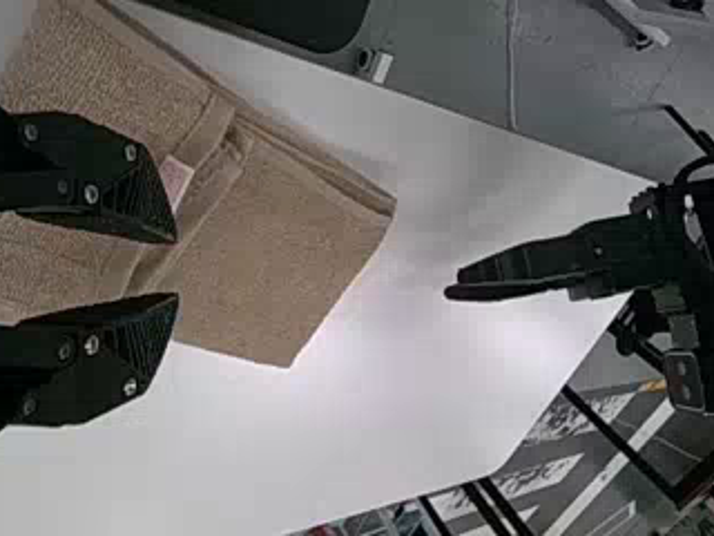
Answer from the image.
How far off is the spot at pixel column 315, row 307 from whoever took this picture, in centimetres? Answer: Looks like 40.9 centimetres.
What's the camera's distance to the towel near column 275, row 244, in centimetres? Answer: 36.2 centimetres.
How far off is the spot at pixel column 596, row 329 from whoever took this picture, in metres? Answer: It's roughly 0.784 metres from the lens.
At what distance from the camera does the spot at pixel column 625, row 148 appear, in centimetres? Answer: Roughly 198.3 centimetres from the viewpoint.
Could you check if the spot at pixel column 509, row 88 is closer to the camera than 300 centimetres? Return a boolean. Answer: true
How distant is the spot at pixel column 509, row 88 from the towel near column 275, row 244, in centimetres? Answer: I get 136.3 centimetres.
